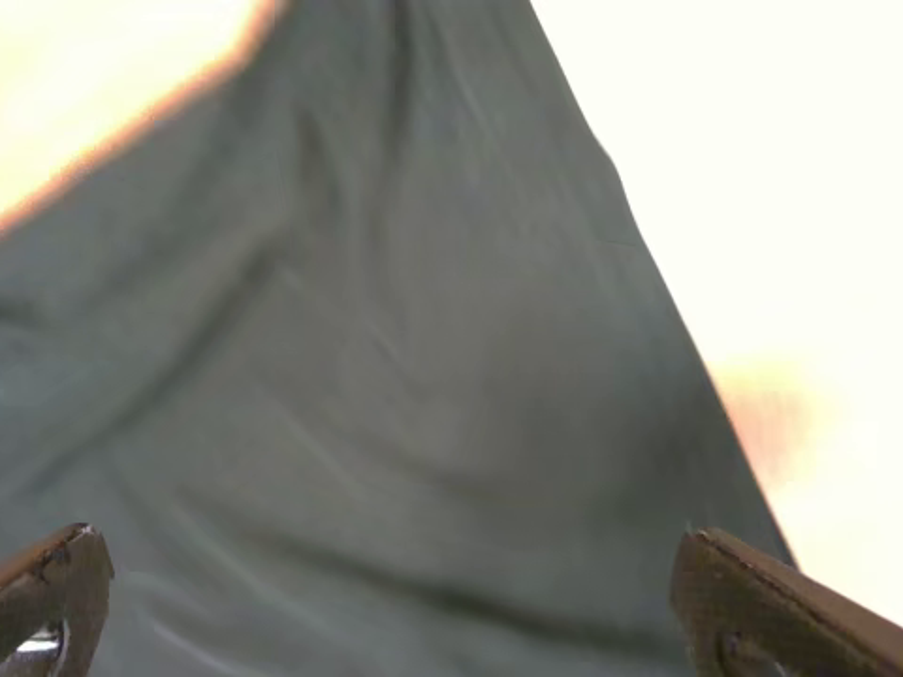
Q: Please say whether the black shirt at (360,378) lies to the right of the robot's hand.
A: No
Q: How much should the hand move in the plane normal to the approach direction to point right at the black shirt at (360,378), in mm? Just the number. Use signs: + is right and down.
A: [-14, 63]
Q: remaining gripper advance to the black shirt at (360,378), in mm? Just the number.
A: 175
